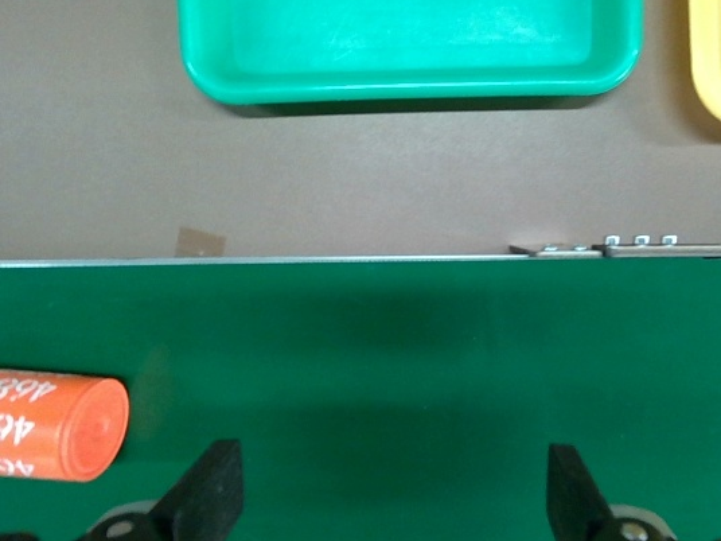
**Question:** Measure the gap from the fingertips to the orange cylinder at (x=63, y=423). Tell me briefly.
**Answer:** I estimate 16.3 centimetres.

